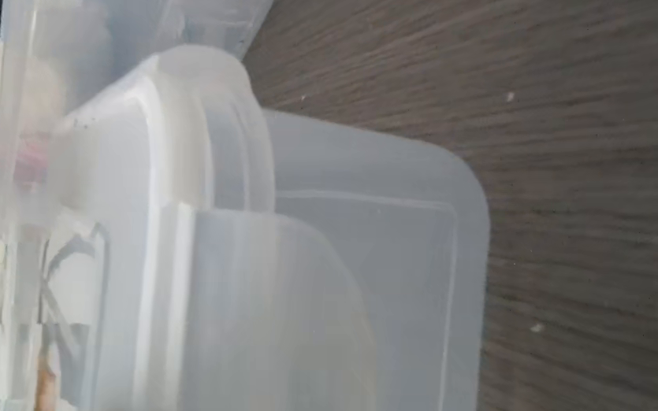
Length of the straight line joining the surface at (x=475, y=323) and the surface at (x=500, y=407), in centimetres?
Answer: 1.7 centimetres
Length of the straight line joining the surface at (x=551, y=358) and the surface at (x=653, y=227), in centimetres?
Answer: 3.1 centimetres
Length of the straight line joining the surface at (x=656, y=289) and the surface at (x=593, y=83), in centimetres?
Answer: 3.7 centimetres
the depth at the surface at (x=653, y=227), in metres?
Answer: 0.101 metres
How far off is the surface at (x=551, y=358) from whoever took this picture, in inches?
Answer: 4.5 inches
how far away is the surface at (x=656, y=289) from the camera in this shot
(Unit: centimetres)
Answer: 10.0 centimetres
